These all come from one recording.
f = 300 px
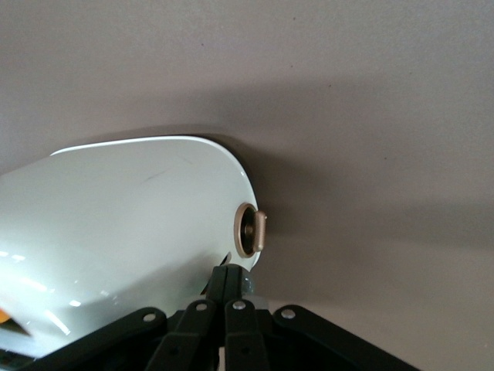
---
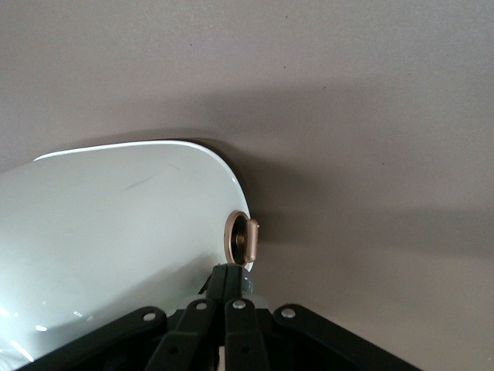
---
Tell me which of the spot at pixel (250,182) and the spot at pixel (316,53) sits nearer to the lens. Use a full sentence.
Comparing the spot at pixel (250,182) and the spot at pixel (316,53), the smaller distance from the camera belongs to the spot at pixel (316,53).
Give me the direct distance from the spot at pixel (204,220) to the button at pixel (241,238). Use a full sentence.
As the crow flies, the spot at pixel (204,220) to the button at pixel (241,238) is 36 mm.
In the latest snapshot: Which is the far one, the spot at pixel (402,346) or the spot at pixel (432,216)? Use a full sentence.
Comparing the spot at pixel (432,216) and the spot at pixel (402,346), the more distant object is the spot at pixel (402,346).
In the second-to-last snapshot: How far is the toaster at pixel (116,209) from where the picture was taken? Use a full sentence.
The photo places the toaster at pixel (116,209) at a depth of 147 mm.
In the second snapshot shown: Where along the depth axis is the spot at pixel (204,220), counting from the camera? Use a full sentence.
The spot at pixel (204,220) lies at roughly 172 mm from the camera.
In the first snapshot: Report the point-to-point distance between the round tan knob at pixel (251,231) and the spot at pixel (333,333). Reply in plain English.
Straight-line distance, the round tan knob at pixel (251,231) to the spot at pixel (333,333): 119 mm.
